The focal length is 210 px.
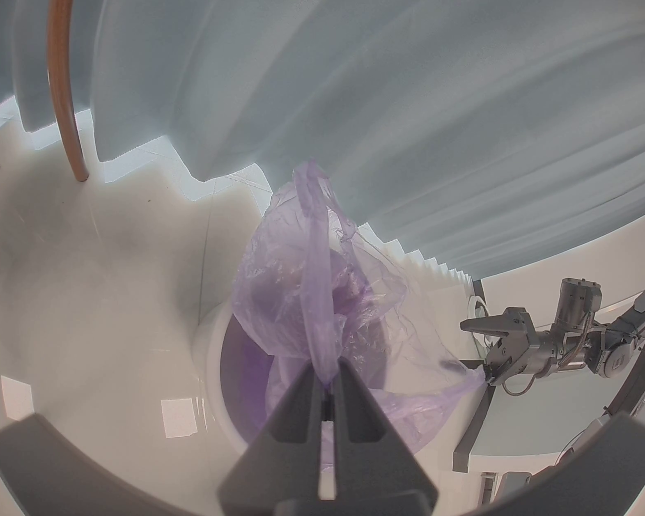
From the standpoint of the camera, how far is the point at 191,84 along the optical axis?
240 millimetres

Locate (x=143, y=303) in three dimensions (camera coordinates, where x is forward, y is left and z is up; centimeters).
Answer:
(28.2, 29.1, -7.8)

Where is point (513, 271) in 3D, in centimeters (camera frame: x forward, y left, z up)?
(151.5, -170.5, -14.1)

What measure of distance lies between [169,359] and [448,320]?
1.393 metres

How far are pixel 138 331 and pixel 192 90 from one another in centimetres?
39.3

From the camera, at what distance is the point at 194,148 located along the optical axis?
32.1cm

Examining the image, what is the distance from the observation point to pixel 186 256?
1.154 ft

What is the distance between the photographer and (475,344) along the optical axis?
4.761 ft

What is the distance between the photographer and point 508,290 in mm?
1538

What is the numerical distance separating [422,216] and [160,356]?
815 mm

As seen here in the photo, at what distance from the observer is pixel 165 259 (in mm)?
324

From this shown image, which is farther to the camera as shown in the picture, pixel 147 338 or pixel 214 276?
pixel 214 276

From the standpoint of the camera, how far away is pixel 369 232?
880 millimetres

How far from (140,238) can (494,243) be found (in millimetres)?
1335

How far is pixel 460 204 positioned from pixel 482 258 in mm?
751

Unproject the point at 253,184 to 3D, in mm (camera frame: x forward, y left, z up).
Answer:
(497, 172, 181)

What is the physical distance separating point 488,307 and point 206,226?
2.269 metres

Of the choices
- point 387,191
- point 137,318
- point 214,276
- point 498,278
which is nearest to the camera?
point 137,318

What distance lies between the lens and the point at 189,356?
0.310 m

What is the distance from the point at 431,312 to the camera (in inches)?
42.24

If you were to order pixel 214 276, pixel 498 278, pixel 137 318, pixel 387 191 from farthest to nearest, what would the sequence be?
pixel 498 278 > pixel 387 191 > pixel 214 276 > pixel 137 318

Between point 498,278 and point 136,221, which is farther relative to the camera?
point 498,278

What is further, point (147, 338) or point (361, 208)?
point (361, 208)
